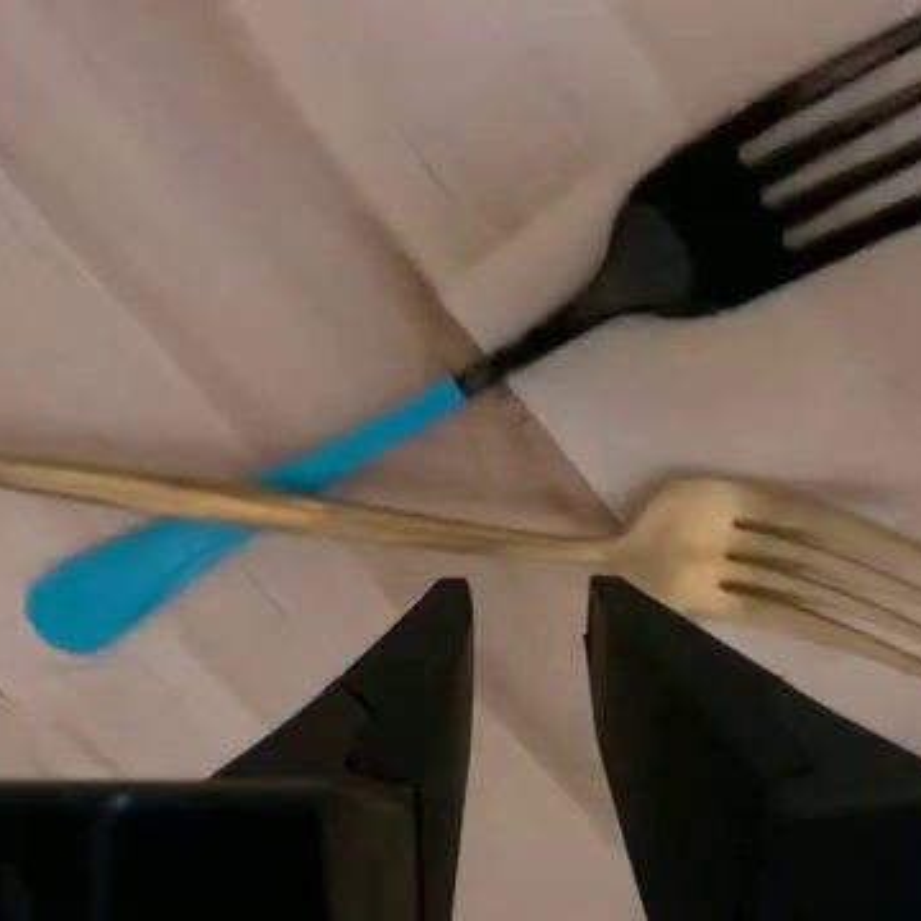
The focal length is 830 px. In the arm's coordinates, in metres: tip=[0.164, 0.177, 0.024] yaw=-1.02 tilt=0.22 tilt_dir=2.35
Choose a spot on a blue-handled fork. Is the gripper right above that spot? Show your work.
Blue-handled fork: at (707, 246)
Going straight down, the gripper lands at: (565, 492)
Error right in the picture ~ 0.018 m
Error up in the picture ~ 0.043 m
Picture right, in the arm's axes = (cos(yaw), sin(yaw)) = (cos(-1.02), sin(-1.02)) = (0.523, -0.852)
Picture up, in the arm's axes = (-sin(yaw), cos(yaw)) = (0.852, 0.523)
Move = error right * picture right + error up * picture up = 0.018 * (0.523, -0.852) + 0.043 * (0.852, 0.523) = (0.046, 0.007) m
New position = tip + move = (0.164, 0.177) + (0.046, 0.007) = (0.210, 0.184) m
Distance to move = sqrt(0.046**2 + 0.007**2) = 0.047 m
Lined up (within 0.02 m)? 0.047 >= 0.02, so no
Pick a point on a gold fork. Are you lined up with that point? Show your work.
Gold fork: at (735, 548)
Going straight down, the gripper lands at: (565, 492)
Error right in the picture ~ 0.029 m
Error up in the picture ~ -0.007 m
Picture right, in the arm's axes = (cos(yaw), sin(yaw)) = (cos(-1.02), sin(-1.02)) = (0.523, -0.852)
Picture up, in the arm's axes = (-sin(yaw), cos(yaw)) = (0.852, 0.523)
Move = error right * picture right + error up * picture up = 0.029 * (0.523, -0.852) + (-0.007) * (0.852, 0.523) = (0.009, -0.028) m
New position = tip + move = (0.164, 0.177) + (0.009, -0.028) = (0.173, 0.149) m
Distance to move = sqrt(0.009**2 + (-0.028)**2) = 0.029 m
Lined up (within 0.02 m)? 0.029 >= 0.02, so no
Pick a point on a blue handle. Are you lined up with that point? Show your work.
Blue handle: at (116, 579)
Going straight down, the gripper lands at: (565, 492)
Error right in the picture ~ -0.087 m
Error up in the picture ~ -0.025 m
Picture right, in the arm's axes = (cos(yaw), sin(yaw)) = (cos(-1.02), sin(-1.02)) = (0.523, -0.852)
Picture up, in the arm's axes = (-sin(yaw), cos(yaw)) = (0.852, 0.523)
Move = error right * picture right + error up * picture up = -0.087 * (0.523, -0.852) + (-0.025) * (0.852, 0.523) = (-0.067, 0.061) m
New position = tip + move = (0.164, 0.177) + (-0.067, 0.061) = (0.097, 0.238) m
Distance to move = sqrt((-0.067)**2 + 0.061**2) = 0.091 m
Lined up (within 0.02 m)? 0.091 >= 0.02, so no
